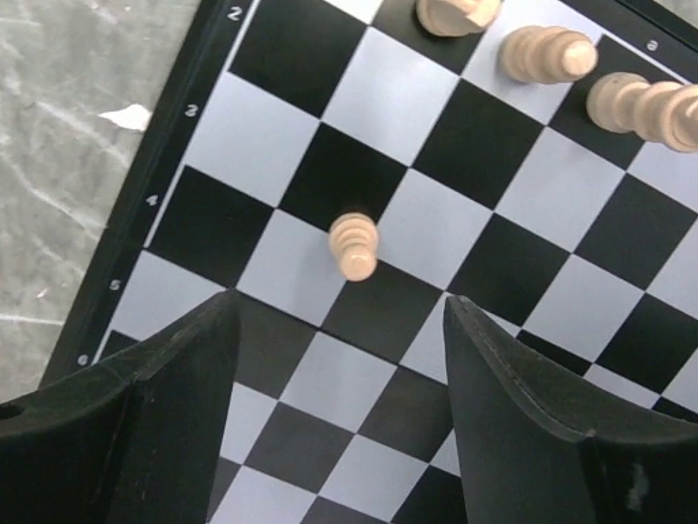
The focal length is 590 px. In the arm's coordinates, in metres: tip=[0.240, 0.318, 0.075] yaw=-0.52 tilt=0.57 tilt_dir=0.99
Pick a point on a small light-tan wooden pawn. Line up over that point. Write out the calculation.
Small light-tan wooden pawn: at (353, 238)
Spot straight below the gripper: (339, 274)
Error right in the image ≈ 0.004 m
Error up in the image ≈ 0.008 m
Image right, in the arm's axes = (cos(yaw), sin(yaw)) = (cos(-0.52), sin(-0.52)) = (0.868, -0.497)
Image up, in the arm's axes = (-sin(yaw), cos(yaw)) = (0.497, 0.868)
Move = error right * image right + error up * image up = 0.004 * (0.868, -0.497) + 0.008 * (0.497, 0.868) = (0.007, 0.005) m
Goal = tip + move = (0.240, 0.318) + (0.007, 0.005) = (0.247, 0.323) m
Distance to move = sqrt(0.007^2 + 0.005^2) = 0.009 m
Lined up to begin with (within 0.02 m)? 0.009 < 0.02, so yes
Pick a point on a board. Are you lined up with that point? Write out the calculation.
Board: at (617, 242)
Spot straight below the gripper: (339, 274)
Error right in the image ≈ 0.093 m
Error up in the image ≈ 0.000 m
Image right, in the arm's axes = (cos(yaw), sin(yaw)) = (cos(-0.52), sin(-0.52)) = (0.868, -0.497)
Image up, in the arm's axes = (-sin(yaw), cos(yaw)) = (0.497, 0.868)
Move = error right * image right + error up * image up = 0.093 * (0.868, -0.497) + 0.000 * (0.497, 0.868) = (0.081, -0.046) m
Goal = tip + move = (0.240, 0.318) + (0.081, -0.046) = (0.321, 0.272) m
Distance to move = sqrt(0.081^2 + (-0.046)^2) = 0.093 m
Lined up (within 0.02 m)? 0.093 >= 0.02, so no
